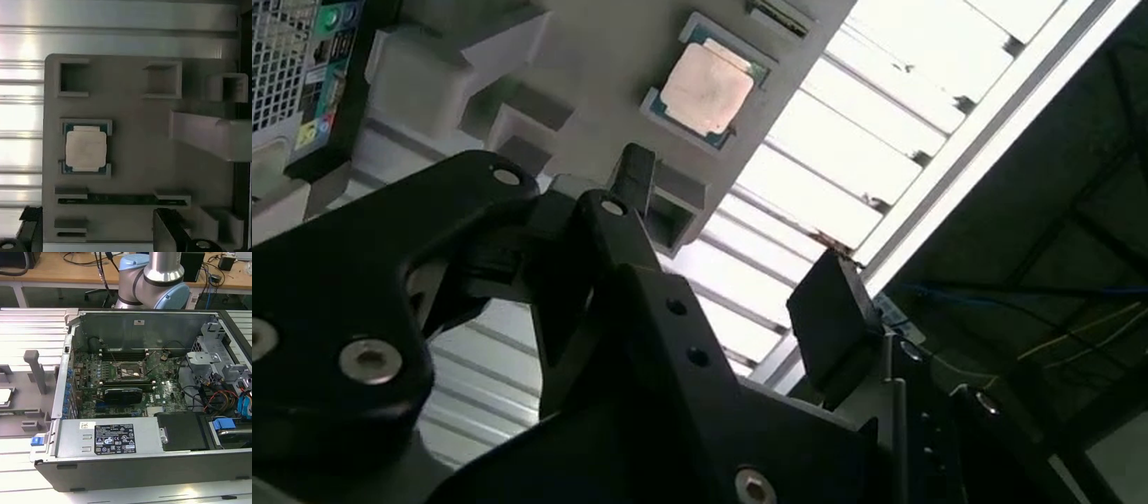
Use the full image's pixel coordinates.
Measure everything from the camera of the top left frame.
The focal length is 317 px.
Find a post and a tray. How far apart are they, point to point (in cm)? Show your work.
Post: at (216, 133), depth ~ 23.0 cm
Tray: at (144, 142), depth ~ 35.2 cm
Offset across the image ~ 3.7 cm
Depth offset = 35.2 - 23.0 = 12.2 cm
Distance = sqrt(offset across the image**2 + depth offset**2) = sqrt(3.7**2 + 12.2**2) = 12.7 cm
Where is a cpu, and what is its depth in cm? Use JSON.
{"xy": [86, 148], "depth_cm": 33.5}
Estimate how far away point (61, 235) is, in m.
0.331
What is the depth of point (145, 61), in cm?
35.0
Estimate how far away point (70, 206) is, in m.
0.349
